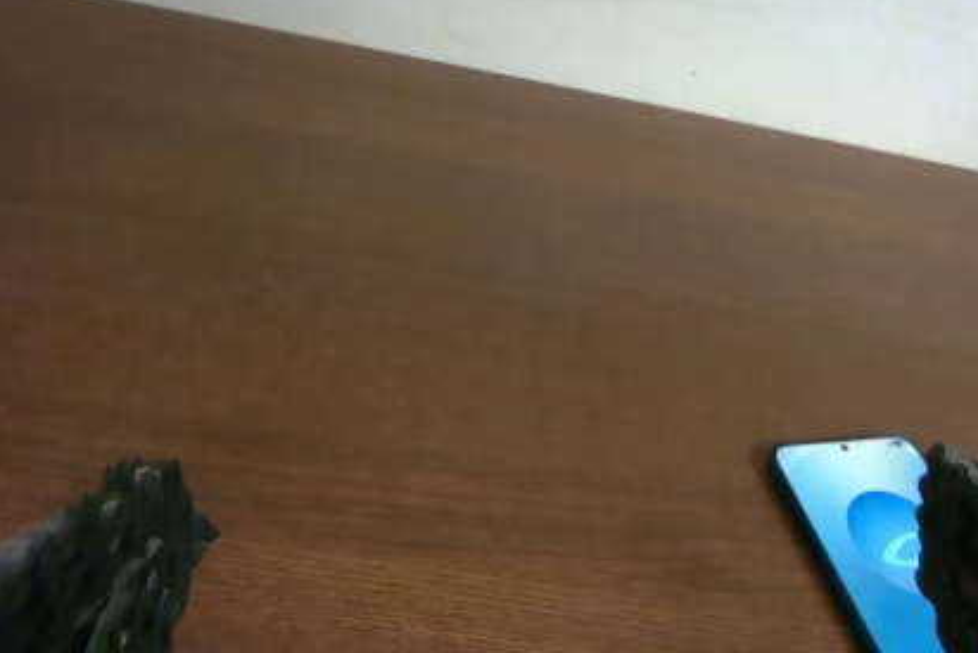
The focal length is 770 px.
the phone at column 843, row 478 depth along approach from fingertips	174 mm
the phone at column 843, row 478 L/R of the gripper	Right
